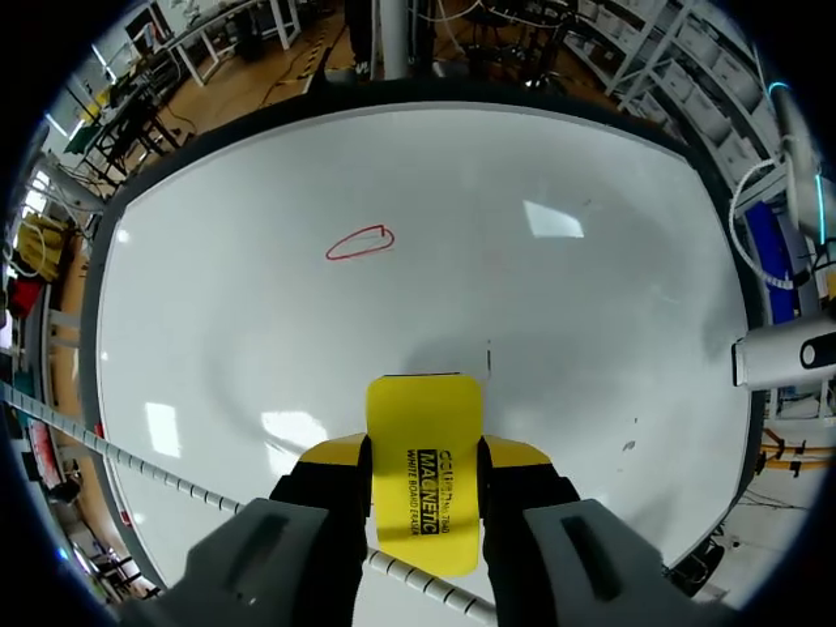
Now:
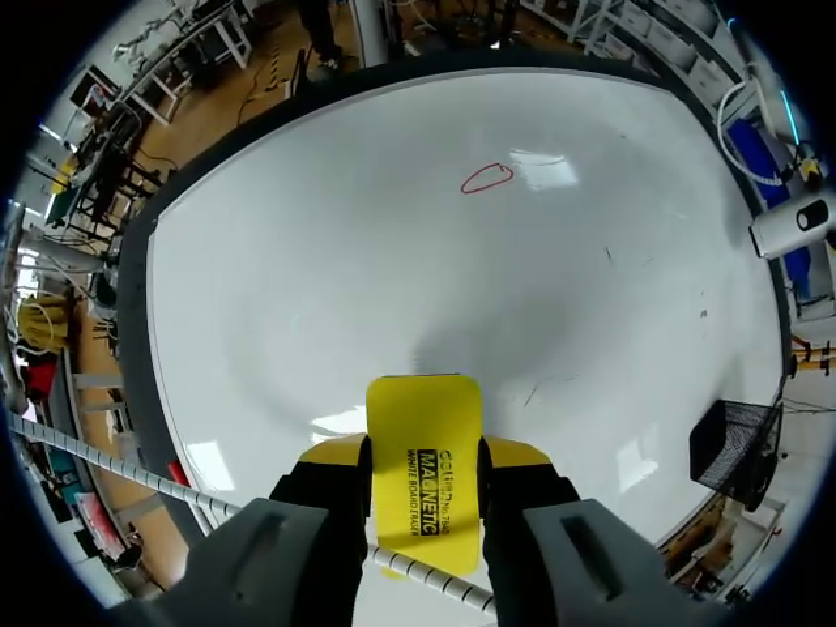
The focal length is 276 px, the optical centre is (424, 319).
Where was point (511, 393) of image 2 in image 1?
hidden
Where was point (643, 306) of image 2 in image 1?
[522, 433]
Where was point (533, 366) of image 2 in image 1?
hidden
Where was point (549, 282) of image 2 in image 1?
hidden
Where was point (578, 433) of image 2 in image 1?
hidden
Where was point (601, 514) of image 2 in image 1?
on the gripper
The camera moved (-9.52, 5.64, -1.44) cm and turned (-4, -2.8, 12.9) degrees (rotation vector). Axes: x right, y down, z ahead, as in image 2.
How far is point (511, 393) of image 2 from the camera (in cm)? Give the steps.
In image 1: hidden, so can't triangulate
Depth: about 17.3 cm
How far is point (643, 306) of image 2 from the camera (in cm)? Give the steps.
In image 1: (522, 433)
Lens distortion: too large to triangulate
Depth: about 17.4 cm
